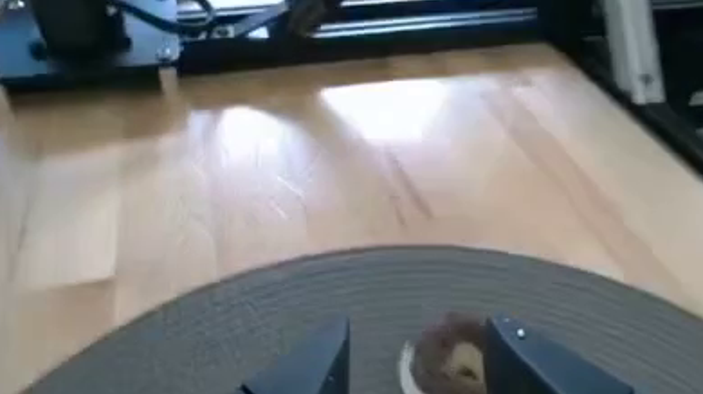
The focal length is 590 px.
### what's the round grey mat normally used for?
It's normally used as a placemat to protect the table surface.

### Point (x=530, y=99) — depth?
39.8 centimeters.

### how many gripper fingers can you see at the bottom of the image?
Two

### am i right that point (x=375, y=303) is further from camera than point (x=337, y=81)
No.

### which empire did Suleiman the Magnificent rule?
The Ottoman Empire

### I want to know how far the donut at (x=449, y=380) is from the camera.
20.8 centimeters.

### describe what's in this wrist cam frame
Dark gripper fingers are over a round grey mat on a light wood table, with a small brown ring-shaped item between them and metal framing in the background.

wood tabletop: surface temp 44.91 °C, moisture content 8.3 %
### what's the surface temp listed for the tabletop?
44.91 °C

